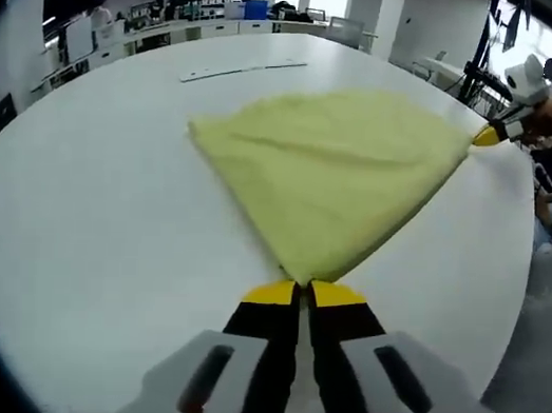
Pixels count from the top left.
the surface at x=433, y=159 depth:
218 millimeters
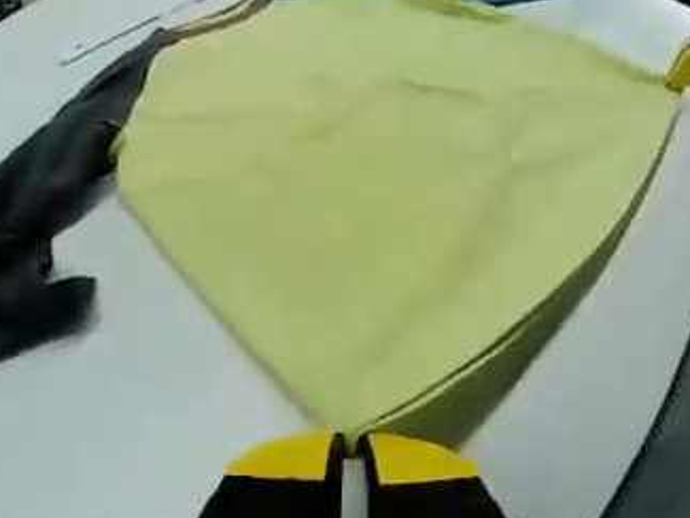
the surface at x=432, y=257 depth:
188 millimeters
